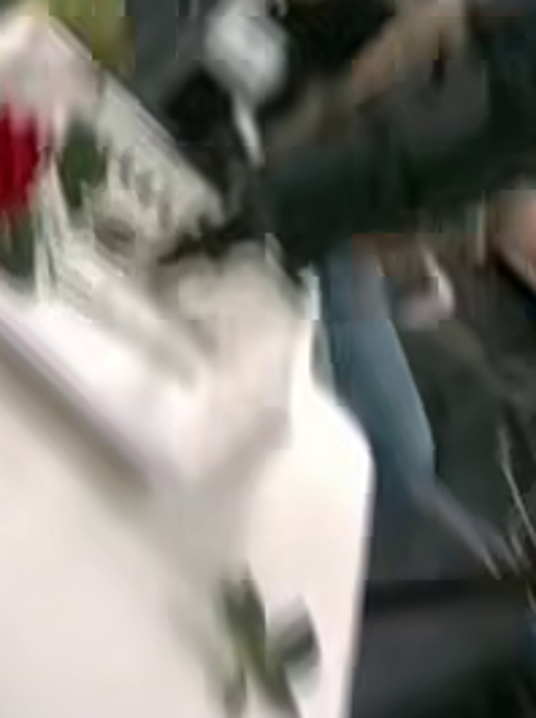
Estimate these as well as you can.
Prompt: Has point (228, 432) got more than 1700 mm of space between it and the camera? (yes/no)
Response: no

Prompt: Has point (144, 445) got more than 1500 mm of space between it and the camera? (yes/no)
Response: no

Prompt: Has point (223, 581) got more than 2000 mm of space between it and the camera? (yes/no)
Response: no

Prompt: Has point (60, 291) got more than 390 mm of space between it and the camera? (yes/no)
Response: yes

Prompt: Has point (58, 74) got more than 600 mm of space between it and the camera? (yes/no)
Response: yes

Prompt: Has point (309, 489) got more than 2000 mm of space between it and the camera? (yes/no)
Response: no

